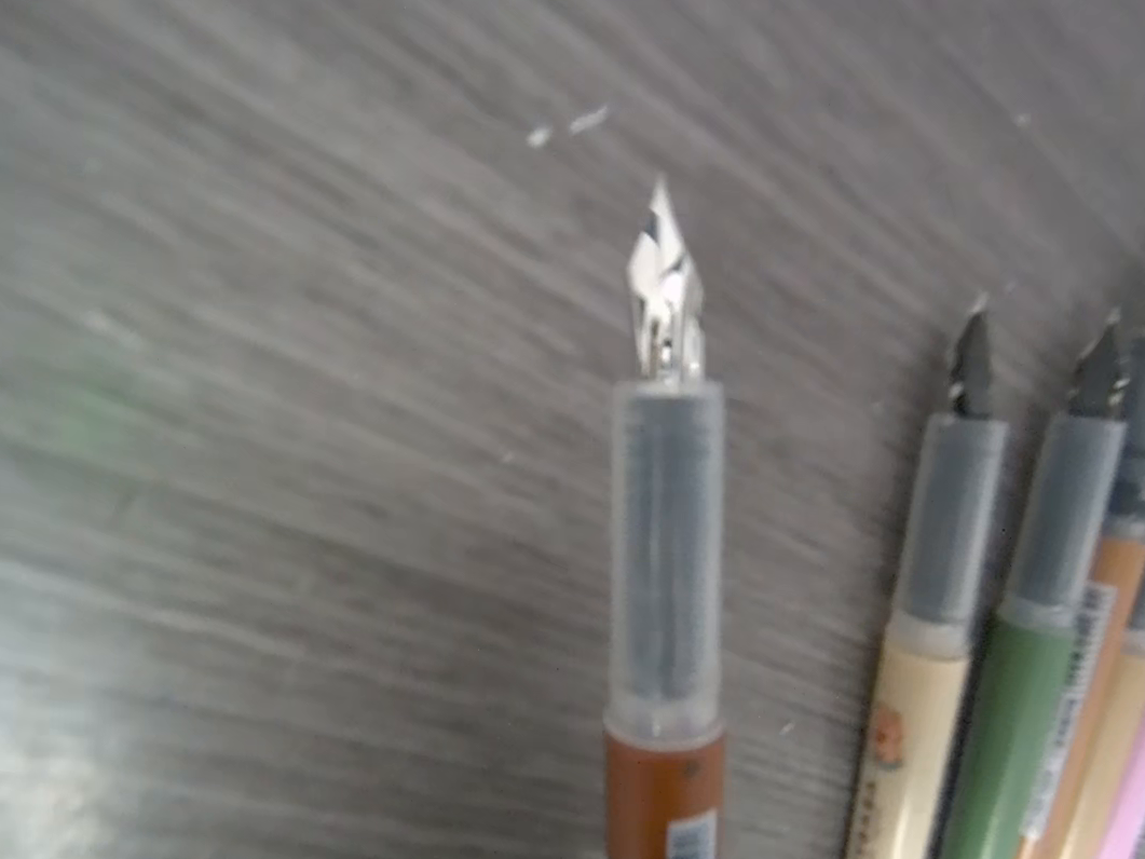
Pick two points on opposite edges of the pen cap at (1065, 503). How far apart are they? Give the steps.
Physical size ≈ 3.2 cm
Edges: (1034, 629), (1087, 417)
Apparent size = √((1087 − 1034)² + (629 − 417)²) = 219 px
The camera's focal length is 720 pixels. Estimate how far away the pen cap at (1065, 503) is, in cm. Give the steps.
Depth = focal length × physical size ÷ apparent size = 720 × 3.2 ÷ 219 = 10.5 cm
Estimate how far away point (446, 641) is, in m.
0.084
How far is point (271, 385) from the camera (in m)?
0.071
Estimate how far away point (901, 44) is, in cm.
8.9
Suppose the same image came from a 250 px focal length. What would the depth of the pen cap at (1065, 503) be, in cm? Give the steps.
Depth = focal length × physical size ÷ apparent size = 250 × 3.2 ÷ 219 = 3.7 cm
